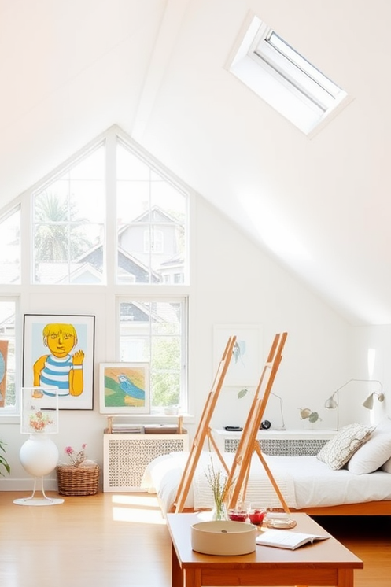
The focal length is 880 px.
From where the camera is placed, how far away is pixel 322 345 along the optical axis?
925cm

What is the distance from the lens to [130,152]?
30.6 ft

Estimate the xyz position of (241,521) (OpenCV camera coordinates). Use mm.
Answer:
(218, 1086, 4153)

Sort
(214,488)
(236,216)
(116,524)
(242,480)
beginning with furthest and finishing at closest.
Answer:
1. (236,216)
2. (116,524)
3. (242,480)
4. (214,488)

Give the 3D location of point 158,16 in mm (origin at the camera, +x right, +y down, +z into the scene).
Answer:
(-250, -1831, 5983)

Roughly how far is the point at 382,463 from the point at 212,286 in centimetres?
306

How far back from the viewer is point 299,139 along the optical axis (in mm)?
5832

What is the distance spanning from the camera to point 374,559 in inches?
241

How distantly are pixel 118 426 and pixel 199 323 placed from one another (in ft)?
4.46

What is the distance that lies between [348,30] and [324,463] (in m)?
4.00

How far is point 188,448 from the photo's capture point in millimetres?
8694

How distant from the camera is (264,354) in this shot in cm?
920

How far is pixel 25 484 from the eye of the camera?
8763mm

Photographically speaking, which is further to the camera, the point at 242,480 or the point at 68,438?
the point at 68,438

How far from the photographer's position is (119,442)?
8.66 metres

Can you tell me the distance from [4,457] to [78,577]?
3.55 m

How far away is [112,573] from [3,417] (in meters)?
3.64

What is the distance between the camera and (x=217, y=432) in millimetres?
8486

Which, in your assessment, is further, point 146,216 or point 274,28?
point 146,216

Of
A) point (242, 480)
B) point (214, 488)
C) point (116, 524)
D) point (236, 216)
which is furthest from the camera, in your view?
point (236, 216)

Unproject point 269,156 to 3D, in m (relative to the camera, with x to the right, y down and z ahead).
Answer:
(0.53, -0.98, 6.48)

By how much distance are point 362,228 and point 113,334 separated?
3520 mm

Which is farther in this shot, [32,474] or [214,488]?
[32,474]
